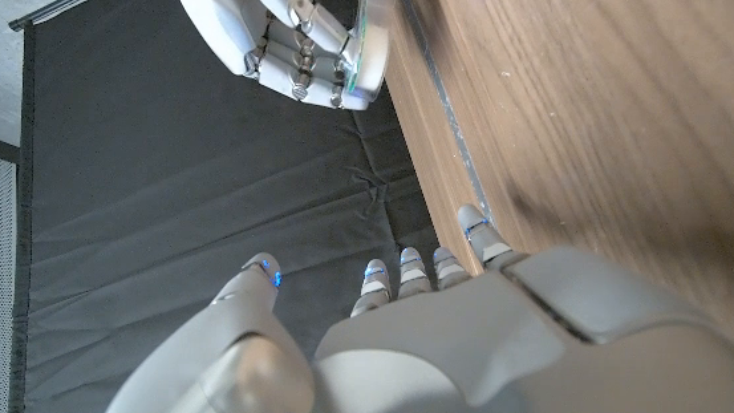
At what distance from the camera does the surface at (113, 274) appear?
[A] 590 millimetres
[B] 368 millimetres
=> A
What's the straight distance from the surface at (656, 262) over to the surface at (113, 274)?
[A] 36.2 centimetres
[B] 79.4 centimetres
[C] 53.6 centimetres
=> B
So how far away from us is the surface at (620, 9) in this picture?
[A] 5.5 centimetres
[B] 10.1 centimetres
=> B
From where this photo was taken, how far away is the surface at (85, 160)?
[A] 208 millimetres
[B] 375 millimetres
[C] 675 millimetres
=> C
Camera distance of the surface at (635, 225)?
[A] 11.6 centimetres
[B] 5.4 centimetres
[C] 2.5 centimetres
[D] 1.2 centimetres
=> A
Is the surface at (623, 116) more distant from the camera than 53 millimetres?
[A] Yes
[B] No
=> A
